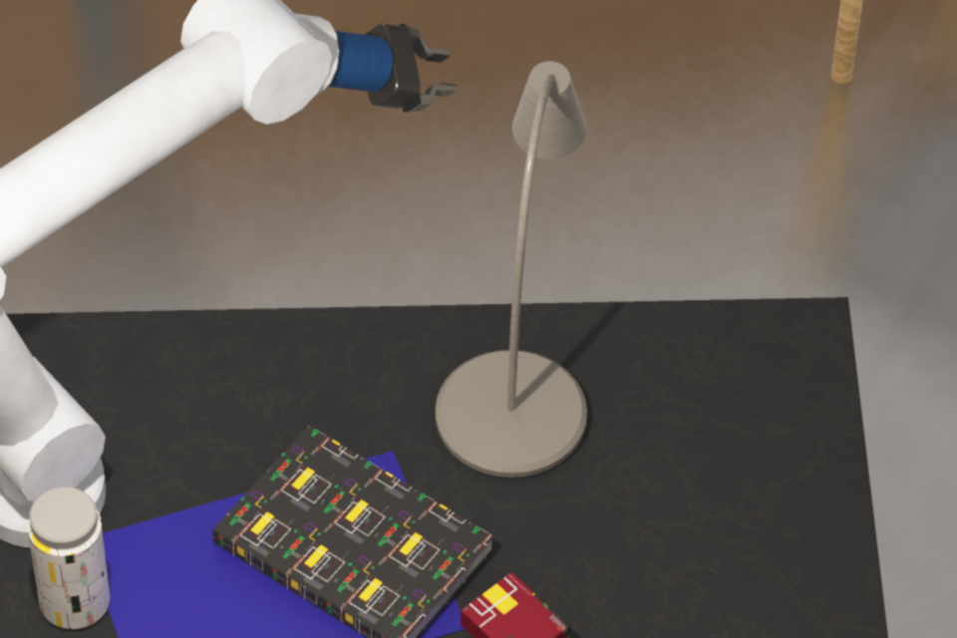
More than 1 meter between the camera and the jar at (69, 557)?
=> Yep.
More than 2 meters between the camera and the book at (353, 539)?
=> Yep.
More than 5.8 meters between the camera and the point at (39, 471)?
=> Nope.
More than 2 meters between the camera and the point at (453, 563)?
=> Yep.
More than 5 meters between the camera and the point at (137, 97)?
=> Nope.
